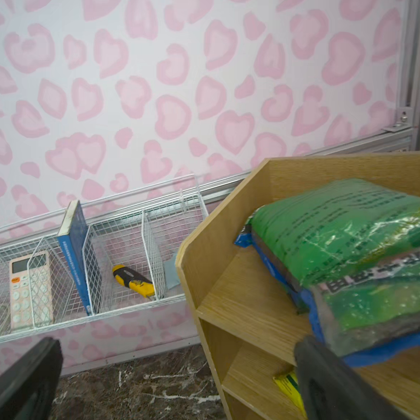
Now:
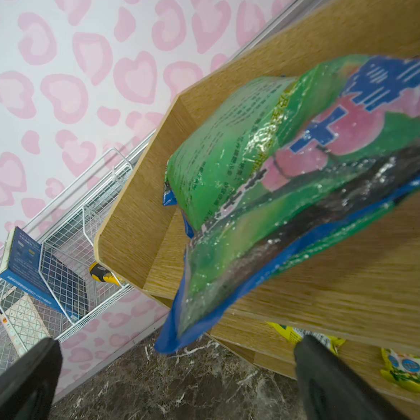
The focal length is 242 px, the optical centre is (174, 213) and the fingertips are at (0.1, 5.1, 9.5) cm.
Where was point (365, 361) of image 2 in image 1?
out of view
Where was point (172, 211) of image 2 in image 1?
[236, 251]
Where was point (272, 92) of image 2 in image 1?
[397, 198]
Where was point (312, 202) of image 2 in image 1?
out of view
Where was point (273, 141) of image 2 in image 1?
[405, 237]
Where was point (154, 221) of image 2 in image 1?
[222, 253]
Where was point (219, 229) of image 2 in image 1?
[372, 285]
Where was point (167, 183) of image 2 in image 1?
[248, 226]
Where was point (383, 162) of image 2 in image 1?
out of view
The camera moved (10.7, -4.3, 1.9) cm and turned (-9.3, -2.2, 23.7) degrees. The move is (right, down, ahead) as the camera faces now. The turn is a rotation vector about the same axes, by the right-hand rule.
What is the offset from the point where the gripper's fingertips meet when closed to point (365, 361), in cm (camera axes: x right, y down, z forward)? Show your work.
Match in image 1: out of view, so can't triangulate
Depth: about 24.4 cm
Right of the camera: about 19.3 cm
Down from the camera: about 14.0 cm
Offset = (right, down, depth) - fingertips = (19.3, 14.0, 24.4) - (0.1, 5.1, 9.5) = (19.2, 8.9, 14.9) cm
Would the fingertips close on that exact spot? no
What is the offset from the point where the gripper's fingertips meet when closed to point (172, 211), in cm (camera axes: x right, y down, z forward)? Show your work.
Match in image 1: (236, 251)
Lens distortion: small
Corrected for the turn = (236, 251) rotated by (9.3, 2.2, -23.7) degrees = (248, 183)
Shift in x = 248 - 172 = 76 px
Pixels from centre = 248 - 174 = 74 px
Depth = (focal length * move right - pixels from centre * move ahead) / shift = (242 * 10.7 - 74 * 1.9) / 76 = (2589.4 - 140.6) / 76 = 2448.8 / 76 = 32.2 cm
Right of the camera = (x - centre x) * depth / focal length = (172 - 174) * 32.2 / 242 = -0.3 cm
Down from the camera = (y - centre y) * depth / focal length = (211 - 213) * 32.2 / 242 = -0.3 cm
Offset = (right, down, depth) - fingertips = (-0.3, -0.3, 32.2) - (0.1, 5.1, 9.5) = (-0.4, -5.4, 22.7) cm
Would the fingertips close on that exact spot? no
